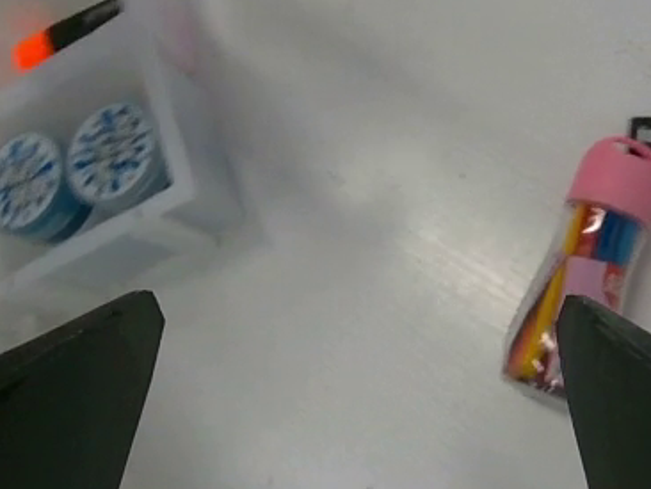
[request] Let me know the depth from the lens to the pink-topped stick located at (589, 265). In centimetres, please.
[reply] 31.5 cm.
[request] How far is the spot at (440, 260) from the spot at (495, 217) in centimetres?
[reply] 3.8 cm.
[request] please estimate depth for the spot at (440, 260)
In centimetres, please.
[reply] 38.6 cm.
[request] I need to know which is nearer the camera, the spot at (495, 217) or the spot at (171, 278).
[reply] The spot at (495, 217).
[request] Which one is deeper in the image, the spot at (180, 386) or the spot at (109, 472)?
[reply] The spot at (180, 386).
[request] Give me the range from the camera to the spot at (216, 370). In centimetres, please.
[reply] 42.7 cm.
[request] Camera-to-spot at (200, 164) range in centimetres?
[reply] 40.0 cm.
